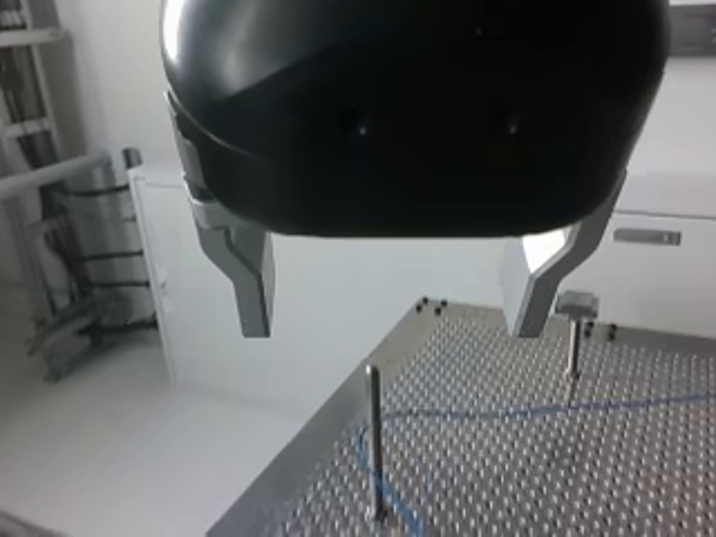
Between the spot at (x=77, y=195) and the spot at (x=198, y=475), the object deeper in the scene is the spot at (x=77, y=195).
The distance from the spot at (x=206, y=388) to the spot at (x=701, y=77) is 1.52m.
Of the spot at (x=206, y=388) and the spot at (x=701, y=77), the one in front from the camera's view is the spot at (x=701, y=77).
